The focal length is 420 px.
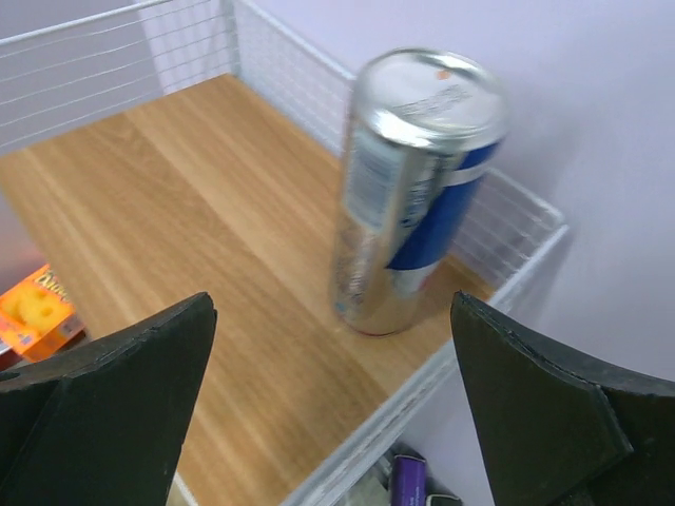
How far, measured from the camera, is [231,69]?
0.360m

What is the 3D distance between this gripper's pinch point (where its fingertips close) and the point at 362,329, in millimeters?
75

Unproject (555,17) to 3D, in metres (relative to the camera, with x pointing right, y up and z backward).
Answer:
(0.085, 0.095, -0.166)

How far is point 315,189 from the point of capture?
287 mm

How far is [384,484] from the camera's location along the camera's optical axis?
21.59 inches

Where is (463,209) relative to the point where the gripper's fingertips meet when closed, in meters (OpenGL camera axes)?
(0.048, 0.034, -0.002)

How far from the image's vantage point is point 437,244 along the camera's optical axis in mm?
162

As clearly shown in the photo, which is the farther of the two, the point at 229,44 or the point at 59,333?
the point at 59,333

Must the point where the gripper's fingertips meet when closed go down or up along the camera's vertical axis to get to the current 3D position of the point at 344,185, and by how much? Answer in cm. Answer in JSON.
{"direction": "up", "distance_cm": 4.3}

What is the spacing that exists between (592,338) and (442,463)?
0.341m

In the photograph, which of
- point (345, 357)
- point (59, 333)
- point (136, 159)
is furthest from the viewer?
point (59, 333)

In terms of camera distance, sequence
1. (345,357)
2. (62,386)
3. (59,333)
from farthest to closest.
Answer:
(59,333) > (345,357) > (62,386)

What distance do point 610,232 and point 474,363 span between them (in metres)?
0.121

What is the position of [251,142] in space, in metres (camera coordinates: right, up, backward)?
(-0.070, 0.080, -0.308)

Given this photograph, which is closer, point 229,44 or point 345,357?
point 345,357

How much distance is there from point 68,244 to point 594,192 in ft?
0.932

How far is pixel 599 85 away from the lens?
0.167 metres

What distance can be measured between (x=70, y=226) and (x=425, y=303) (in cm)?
21.8

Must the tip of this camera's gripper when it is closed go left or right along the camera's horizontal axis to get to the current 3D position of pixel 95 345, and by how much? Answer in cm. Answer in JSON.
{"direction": "left", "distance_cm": 5.3}

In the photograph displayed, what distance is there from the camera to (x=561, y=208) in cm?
20.8

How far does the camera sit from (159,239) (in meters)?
0.249

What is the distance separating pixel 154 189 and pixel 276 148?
90mm

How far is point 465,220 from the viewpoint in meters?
0.246

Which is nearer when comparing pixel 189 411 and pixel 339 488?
pixel 189 411

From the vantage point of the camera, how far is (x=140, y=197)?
267mm

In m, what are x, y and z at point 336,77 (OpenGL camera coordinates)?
(-0.006, 0.112, -0.266)

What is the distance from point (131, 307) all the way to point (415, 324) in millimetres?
155
